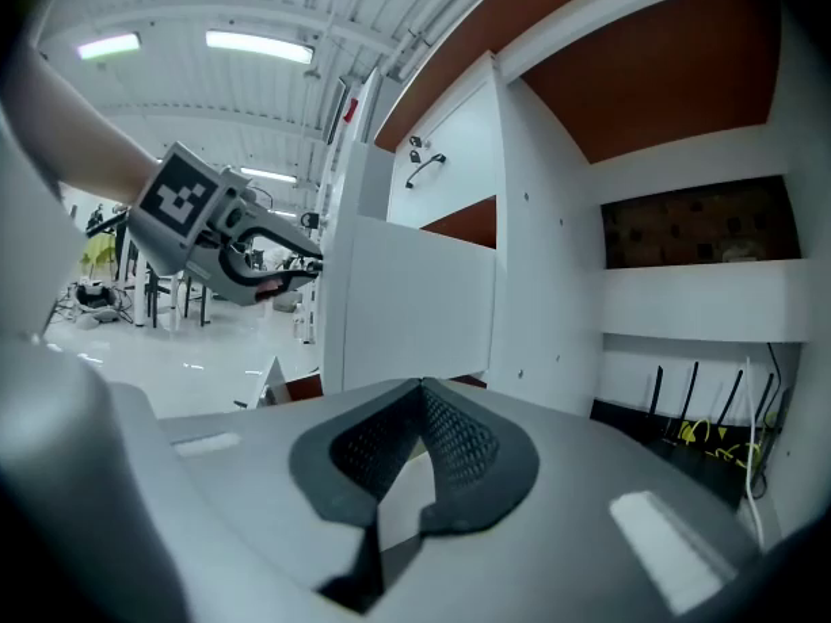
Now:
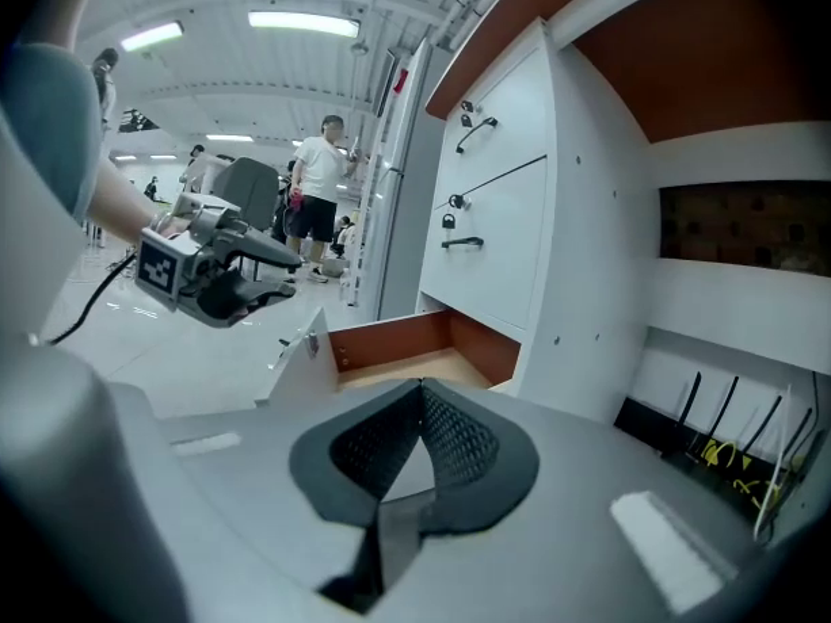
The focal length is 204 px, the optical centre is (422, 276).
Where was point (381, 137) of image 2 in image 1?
[331, 166]
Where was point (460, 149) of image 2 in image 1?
[409, 185]
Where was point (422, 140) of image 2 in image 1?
[371, 171]
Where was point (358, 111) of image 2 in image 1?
[308, 139]
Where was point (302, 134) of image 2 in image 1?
[251, 161]
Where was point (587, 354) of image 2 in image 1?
[551, 375]
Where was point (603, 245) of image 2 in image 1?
[554, 272]
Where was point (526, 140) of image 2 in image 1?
[475, 176]
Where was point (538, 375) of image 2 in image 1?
hidden
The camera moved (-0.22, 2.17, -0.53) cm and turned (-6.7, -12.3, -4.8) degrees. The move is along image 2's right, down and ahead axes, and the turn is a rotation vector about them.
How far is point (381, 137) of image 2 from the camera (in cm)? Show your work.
In image 1: (331, 166)
Lens distortion: too large to triangulate
Depth ≈ 118.5 cm
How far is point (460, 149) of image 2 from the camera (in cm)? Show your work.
In image 1: (409, 185)
Lens distortion: too large to triangulate
Depth ≈ 33.6 cm
